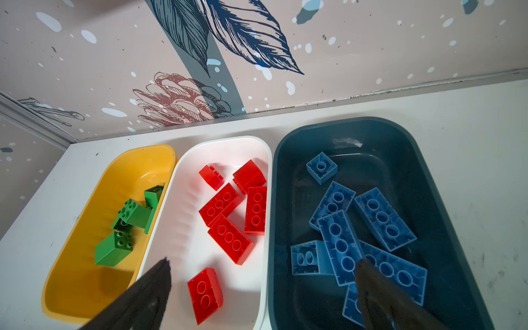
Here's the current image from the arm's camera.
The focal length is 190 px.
Question: In a list sorted by increasing x-coordinate, would an object exactly at the image centre come before or after the blue oblong lego located at (393, 234)?
Answer: Before

Question: To get the small blue plastic studded brick located at (321, 167) closer to the gripper, should someone slide it left or right in the camera image?
Answer: Left

Question: If a gradient fades the image to black at its bottom edge, which of the small blue plastic studded brick located at (321, 167) or the blue oblong lego located at (393, 234) would be dimmed more?
Answer: The blue oblong lego

Question: Turn this photo upside down. Is the small blue plastic studded brick located at (321, 167) then to the left or right of the gripper?
Answer: Left

